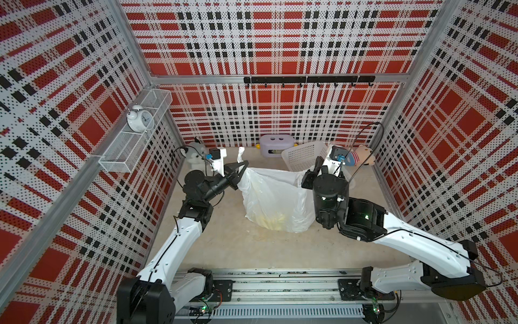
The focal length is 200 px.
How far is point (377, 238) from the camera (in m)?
0.405
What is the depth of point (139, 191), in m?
0.853
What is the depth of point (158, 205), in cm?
100.2
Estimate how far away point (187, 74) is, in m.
0.907
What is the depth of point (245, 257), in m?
0.833
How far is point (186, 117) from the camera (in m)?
1.099
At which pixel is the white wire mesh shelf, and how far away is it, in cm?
(123, 153), 70.0 cm
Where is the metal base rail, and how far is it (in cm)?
(277, 296), 74.3 cm
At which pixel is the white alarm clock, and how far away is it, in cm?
(140, 120), 70.8 cm
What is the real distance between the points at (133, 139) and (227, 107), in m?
0.475
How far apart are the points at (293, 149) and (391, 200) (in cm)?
58.7
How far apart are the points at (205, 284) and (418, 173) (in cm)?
97.9
